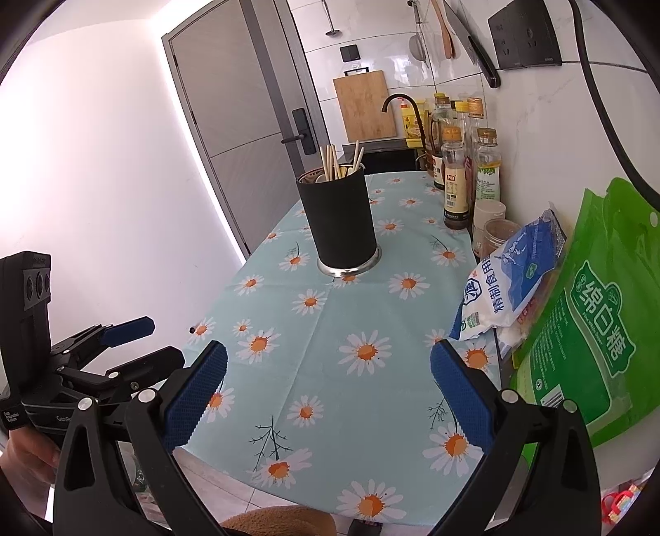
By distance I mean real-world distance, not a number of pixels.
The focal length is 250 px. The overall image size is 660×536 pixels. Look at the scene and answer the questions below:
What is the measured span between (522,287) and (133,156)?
5.760ft

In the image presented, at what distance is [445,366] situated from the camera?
0.306 feet

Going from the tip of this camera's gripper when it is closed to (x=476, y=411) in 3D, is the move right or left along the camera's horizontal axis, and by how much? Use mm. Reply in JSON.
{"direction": "right", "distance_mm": 47}

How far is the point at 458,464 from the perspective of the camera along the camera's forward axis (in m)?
0.163

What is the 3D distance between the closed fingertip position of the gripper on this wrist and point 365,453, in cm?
16.2

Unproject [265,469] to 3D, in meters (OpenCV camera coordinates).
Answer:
(-0.065, 0.206, 0.203)

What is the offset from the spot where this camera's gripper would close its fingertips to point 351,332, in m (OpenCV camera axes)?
(0.031, 0.042, 0.203)

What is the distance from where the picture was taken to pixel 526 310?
0.200 m

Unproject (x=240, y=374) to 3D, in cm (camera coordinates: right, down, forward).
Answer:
(-12.0, 13.9, 31.4)

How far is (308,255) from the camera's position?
0.511 metres

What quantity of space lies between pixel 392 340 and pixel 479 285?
0.439 feet

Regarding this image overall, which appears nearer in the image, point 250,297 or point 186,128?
point 250,297

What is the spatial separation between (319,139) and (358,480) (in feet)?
4.741

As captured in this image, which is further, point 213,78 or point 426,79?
point 213,78

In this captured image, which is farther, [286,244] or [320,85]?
[320,85]

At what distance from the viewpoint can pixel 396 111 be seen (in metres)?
1.035

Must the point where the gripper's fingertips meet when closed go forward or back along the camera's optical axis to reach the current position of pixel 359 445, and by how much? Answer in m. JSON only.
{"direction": "forward", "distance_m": 0.081}

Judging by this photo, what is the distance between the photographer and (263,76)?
1076 mm

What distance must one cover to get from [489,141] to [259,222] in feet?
5.459

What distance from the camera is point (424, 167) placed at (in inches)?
31.40

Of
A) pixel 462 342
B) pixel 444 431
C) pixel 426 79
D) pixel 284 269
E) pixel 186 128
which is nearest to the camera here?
pixel 444 431

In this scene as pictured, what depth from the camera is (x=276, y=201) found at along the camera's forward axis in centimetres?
162.7

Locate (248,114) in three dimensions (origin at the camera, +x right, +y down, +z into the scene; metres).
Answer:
(-0.478, -0.961, 1.252)

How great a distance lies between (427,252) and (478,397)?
15.40 inches

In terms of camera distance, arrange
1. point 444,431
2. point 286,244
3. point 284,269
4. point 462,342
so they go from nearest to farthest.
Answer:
point 444,431
point 462,342
point 284,269
point 286,244

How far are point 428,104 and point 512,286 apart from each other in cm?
112.8

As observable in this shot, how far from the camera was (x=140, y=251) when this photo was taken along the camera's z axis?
3.970 feet
